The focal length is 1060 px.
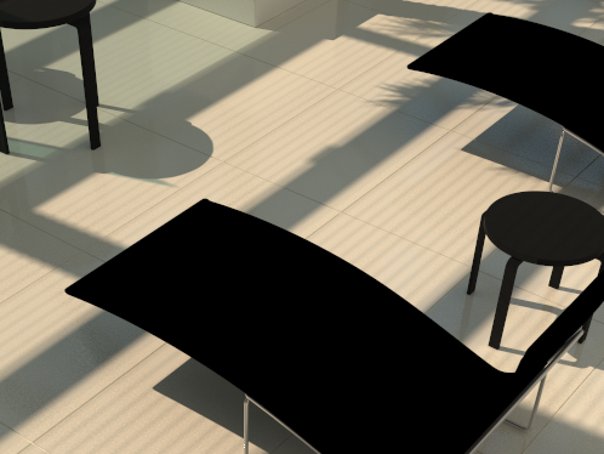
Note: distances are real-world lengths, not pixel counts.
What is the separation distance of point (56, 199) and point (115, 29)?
213cm

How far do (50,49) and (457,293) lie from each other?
11.6 ft

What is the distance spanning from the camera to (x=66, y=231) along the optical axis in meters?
5.65

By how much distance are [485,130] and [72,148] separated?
8.03 ft

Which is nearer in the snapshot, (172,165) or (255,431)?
(255,431)

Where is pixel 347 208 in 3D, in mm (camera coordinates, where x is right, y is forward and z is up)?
(245, 5939, 91)

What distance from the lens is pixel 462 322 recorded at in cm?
513

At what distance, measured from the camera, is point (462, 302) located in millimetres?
5253

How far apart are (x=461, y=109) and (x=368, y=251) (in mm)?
1663

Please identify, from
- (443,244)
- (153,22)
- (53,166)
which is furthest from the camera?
(153,22)

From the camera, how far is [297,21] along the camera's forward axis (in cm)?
788

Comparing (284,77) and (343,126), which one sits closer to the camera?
(343,126)

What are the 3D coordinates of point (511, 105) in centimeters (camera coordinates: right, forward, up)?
(129, 696, 72)

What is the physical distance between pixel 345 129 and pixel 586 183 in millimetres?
1441

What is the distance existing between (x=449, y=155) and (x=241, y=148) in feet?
3.93

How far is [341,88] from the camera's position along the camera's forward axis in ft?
23.2

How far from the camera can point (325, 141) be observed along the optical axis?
6516mm

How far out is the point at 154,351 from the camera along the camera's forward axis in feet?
16.0

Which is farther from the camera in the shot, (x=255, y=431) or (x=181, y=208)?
(x=181, y=208)

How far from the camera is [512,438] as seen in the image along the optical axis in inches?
176

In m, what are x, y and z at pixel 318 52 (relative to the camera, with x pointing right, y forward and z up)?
(0.10, 7.48, 1.11)

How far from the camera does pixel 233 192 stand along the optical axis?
6016mm

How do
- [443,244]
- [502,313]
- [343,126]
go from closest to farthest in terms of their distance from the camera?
[502,313] → [443,244] → [343,126]
